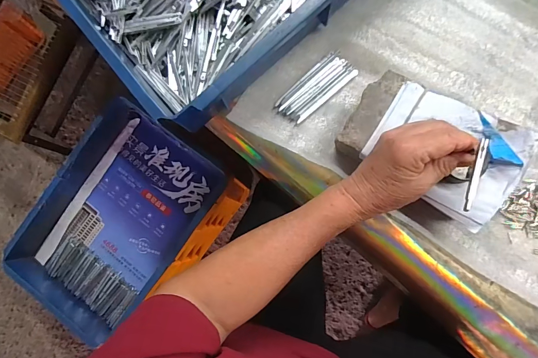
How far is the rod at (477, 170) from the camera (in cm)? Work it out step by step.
Opposite edges: (488, 139), (463, 209)
Actual span ≈ 5.9 cm
Span in pixels = sqrt((488 - 463)^2 + (209 - 139)^2) = 74 px
Focal length ≈ 330 px
Distance from the camera = focal length * actual span / span in pixels = 330 * 5.9 / 74 = 26.3 cm
